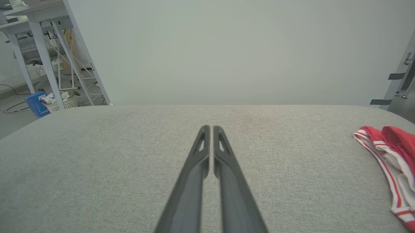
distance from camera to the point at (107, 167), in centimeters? 27.9 cm
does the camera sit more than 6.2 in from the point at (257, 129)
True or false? True
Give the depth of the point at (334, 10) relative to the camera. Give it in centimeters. 44.9 cm
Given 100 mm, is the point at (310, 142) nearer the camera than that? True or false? False
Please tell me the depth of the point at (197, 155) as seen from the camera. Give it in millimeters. 80 mm
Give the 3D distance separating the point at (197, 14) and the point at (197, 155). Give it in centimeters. 58.4 cm
